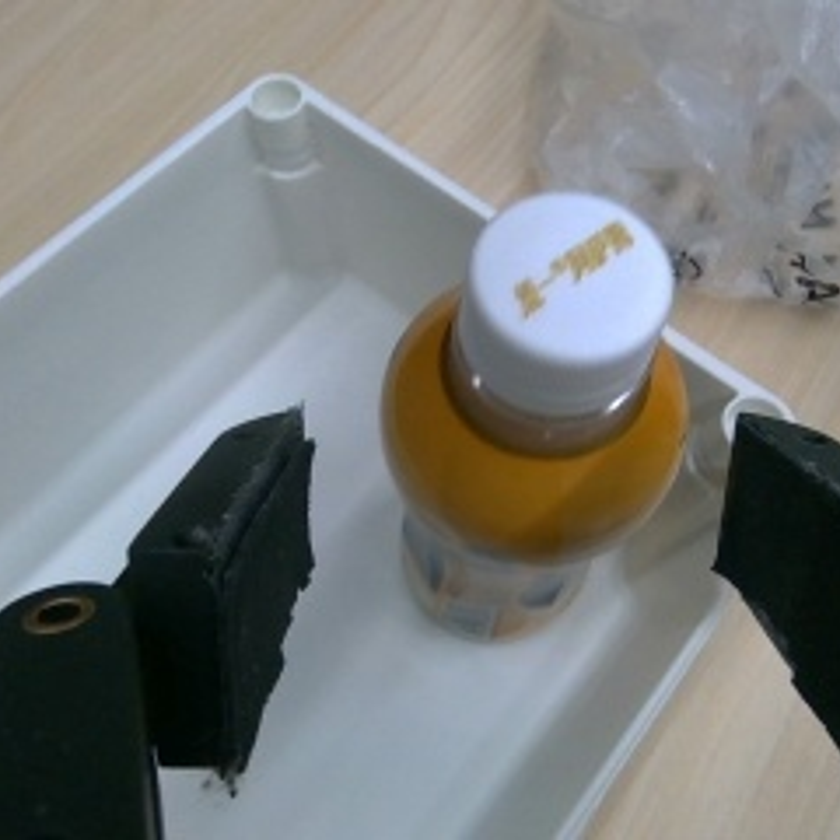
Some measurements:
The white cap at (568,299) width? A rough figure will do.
1 inch
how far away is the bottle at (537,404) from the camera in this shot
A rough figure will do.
5 inches
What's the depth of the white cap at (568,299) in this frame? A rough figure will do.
4 inches
